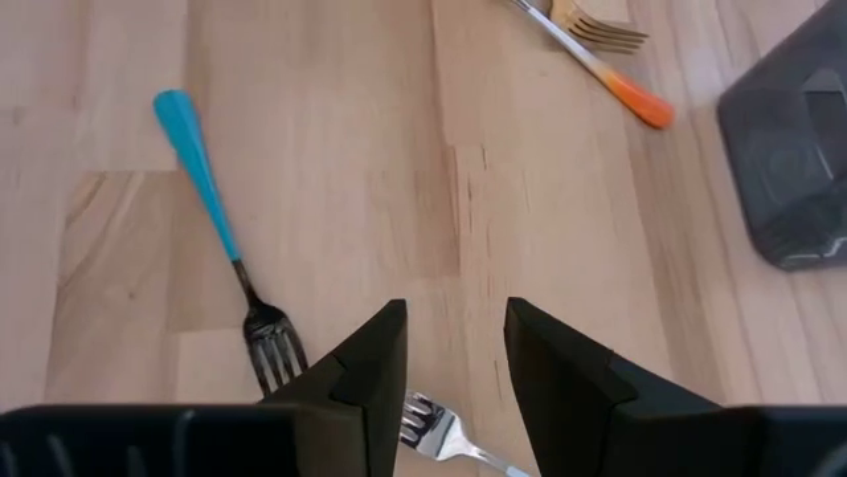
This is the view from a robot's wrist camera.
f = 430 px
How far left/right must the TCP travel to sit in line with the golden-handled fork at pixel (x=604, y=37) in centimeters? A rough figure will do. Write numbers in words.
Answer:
Right: eleven centimetres
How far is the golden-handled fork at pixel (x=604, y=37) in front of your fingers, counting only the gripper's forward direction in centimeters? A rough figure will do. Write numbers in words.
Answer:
Twenty-one centimetres
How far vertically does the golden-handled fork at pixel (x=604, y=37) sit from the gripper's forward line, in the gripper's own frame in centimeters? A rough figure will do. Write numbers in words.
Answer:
Up: eight centimetres
